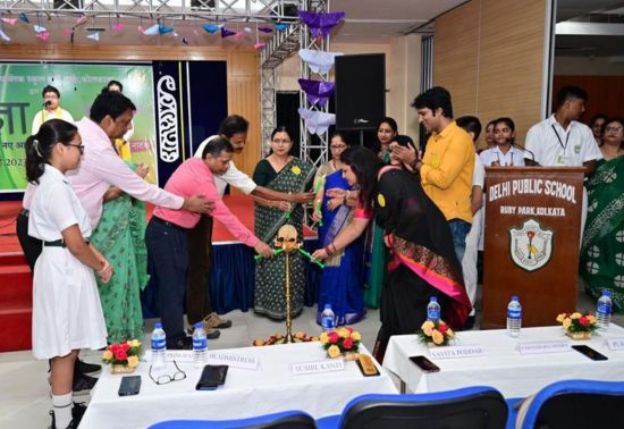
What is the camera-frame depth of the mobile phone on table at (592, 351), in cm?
197.8
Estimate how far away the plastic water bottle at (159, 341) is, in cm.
190.2
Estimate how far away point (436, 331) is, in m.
2.037
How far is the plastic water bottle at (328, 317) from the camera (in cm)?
214.6
